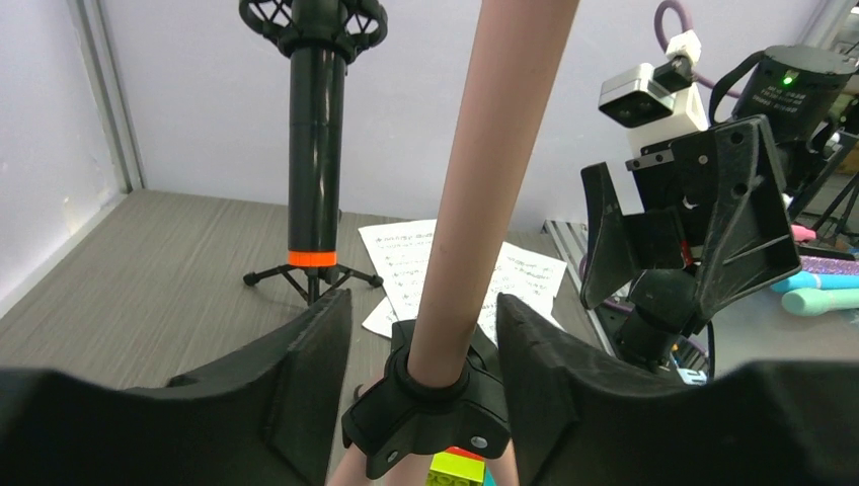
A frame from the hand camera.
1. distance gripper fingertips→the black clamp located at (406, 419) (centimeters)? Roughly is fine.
around 4 cm
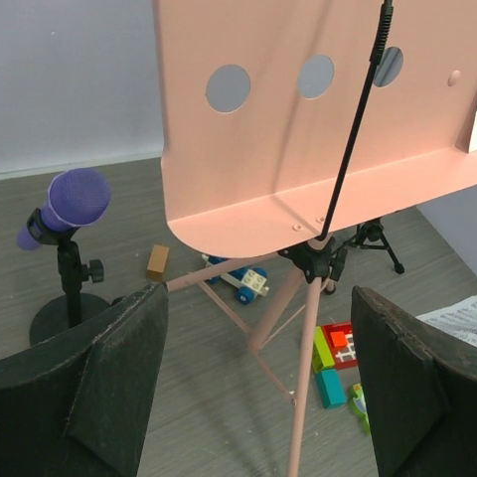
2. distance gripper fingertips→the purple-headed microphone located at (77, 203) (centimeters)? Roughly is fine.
around 28 cm
